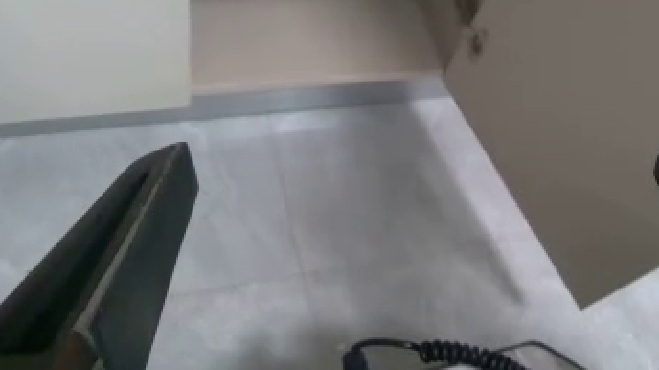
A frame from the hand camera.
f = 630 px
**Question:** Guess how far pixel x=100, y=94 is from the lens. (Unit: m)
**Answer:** approx. 0.782 metres

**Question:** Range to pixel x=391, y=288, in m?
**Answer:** approx. 0.895 metres

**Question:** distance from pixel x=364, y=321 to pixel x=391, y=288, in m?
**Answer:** approx. 0.064 metres

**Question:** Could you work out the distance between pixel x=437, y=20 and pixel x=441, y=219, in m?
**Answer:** approx. 0.302 metres

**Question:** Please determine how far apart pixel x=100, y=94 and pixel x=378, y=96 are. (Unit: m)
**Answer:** approx. 0.435 metres

